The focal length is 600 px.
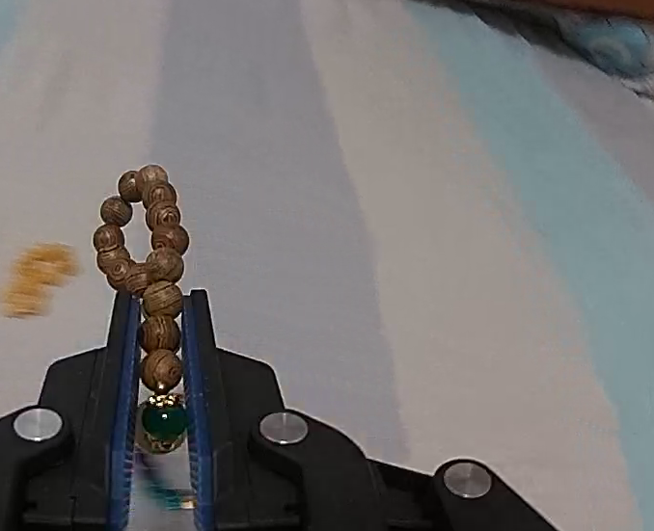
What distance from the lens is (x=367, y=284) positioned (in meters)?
0.38

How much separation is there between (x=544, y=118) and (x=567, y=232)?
169 mm

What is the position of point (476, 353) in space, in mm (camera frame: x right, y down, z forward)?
(94, 55, 360)

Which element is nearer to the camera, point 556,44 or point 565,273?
point 565,273

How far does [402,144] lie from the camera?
1.590ft

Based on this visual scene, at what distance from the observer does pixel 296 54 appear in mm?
550

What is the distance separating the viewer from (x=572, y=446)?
1.079ft

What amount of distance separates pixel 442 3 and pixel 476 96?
0.21 meters

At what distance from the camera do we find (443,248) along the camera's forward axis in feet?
1.36

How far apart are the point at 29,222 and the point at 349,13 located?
17.56 inches

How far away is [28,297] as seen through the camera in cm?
30.6

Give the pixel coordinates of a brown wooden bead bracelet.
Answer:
(147,256)

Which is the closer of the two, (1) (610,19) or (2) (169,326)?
(2) (169,326)

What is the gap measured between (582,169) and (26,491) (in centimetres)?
54.5

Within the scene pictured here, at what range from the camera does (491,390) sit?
0.34 metres

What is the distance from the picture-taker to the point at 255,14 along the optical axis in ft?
1.92

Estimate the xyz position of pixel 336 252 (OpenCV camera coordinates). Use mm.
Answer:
(6, -8, 389)

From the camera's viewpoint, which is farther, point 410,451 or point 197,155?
point 197,155
